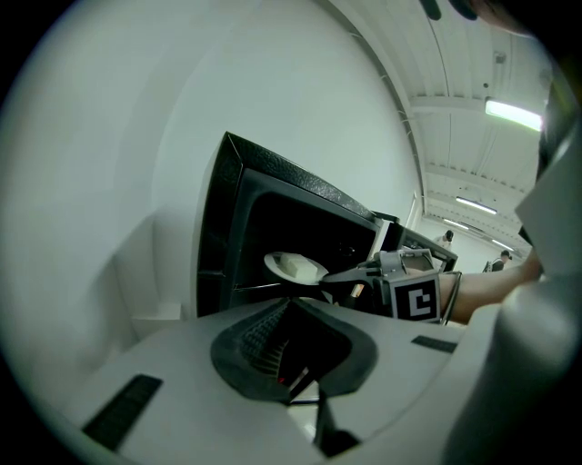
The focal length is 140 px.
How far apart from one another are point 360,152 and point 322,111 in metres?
0.469

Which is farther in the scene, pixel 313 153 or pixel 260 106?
pixel 313 153

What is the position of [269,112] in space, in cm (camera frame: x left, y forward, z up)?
(9.1, 47.5, 51.8)

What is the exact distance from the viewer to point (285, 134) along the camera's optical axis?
21.71 inches

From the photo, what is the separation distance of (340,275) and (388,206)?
73.38 inches

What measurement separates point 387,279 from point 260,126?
2.123 feet

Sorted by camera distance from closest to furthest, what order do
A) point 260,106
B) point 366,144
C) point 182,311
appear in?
point 260,106
point 182,311
point 366,144

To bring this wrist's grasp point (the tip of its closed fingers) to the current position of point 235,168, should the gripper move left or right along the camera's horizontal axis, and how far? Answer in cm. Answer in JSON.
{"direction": "left", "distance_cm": 4.7}

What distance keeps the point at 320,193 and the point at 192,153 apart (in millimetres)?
501

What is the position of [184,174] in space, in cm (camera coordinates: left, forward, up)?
(37.5, 39.1, 20.3)

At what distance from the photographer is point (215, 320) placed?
0.216 feet

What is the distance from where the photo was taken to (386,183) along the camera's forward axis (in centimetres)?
133.2

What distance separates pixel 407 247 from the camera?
10.96 inches

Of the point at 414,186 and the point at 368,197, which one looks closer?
the point at 368,197

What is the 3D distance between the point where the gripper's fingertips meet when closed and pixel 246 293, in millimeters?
118

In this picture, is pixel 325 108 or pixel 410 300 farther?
pixel 325 108

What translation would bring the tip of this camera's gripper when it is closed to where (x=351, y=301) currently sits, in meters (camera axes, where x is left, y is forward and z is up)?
(-0.095, 0.099, -0.064)

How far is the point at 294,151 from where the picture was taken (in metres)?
0.607

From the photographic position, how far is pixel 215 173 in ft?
0.274

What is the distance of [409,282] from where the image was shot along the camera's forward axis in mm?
107

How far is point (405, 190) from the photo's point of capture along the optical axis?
6.279ft

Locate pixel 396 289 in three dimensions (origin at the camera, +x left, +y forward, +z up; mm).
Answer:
(-108, 115, -59)

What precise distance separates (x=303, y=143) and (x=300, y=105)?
7.88 inches

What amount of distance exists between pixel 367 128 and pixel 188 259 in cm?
148.6

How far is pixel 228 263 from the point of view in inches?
4.24

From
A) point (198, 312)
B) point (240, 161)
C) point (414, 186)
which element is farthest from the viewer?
point (414, 186)

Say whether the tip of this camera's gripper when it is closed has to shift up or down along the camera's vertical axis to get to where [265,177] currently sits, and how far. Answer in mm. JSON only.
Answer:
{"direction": "up", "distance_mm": 97}
